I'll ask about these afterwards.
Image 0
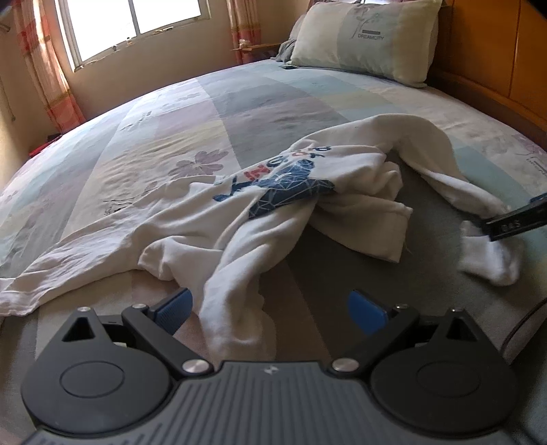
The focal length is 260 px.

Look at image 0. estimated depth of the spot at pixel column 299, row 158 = 0.27 m
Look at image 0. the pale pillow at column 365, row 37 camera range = 0.65 m
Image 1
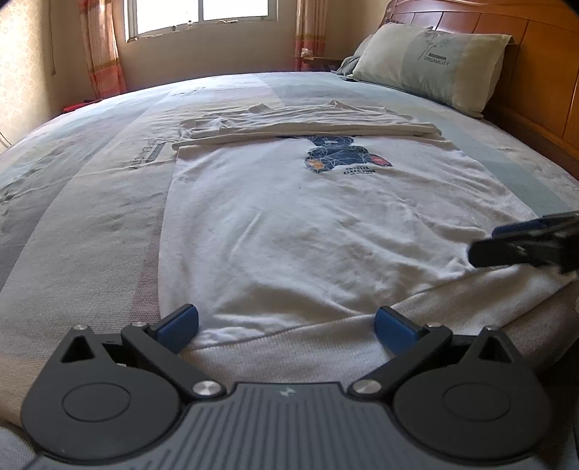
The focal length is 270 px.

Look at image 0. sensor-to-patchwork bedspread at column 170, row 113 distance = 0.71 m
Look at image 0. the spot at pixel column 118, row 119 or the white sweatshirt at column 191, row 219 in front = the white sweatshirt at column 191, row 219
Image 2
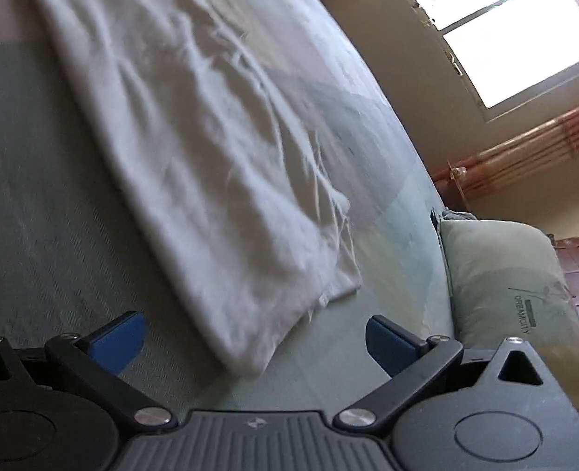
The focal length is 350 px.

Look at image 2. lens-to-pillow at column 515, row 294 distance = 0.62 m
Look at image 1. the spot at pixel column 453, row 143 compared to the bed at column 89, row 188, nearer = the bed at column 89, row 188
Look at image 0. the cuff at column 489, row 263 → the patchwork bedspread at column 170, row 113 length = 0.86 m
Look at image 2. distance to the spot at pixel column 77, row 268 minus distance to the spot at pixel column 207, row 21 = -0.20 m
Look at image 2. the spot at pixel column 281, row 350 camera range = 0.23 m
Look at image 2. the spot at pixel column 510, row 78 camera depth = 1.92 m
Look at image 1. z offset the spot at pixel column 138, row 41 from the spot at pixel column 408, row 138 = 1.38 m
